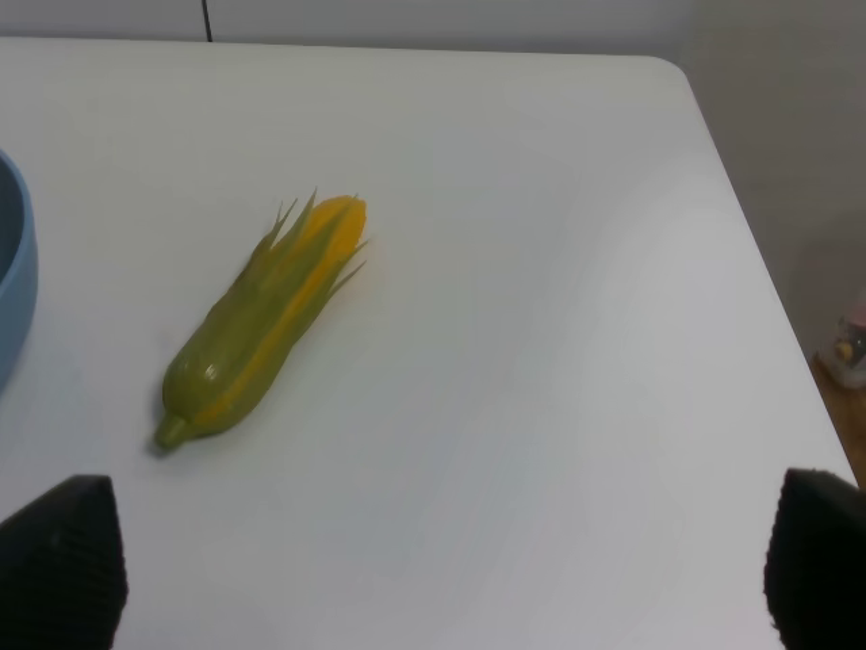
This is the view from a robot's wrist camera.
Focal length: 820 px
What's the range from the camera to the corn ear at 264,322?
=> 45.0 cm
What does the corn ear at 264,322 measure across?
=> 4.8 cm
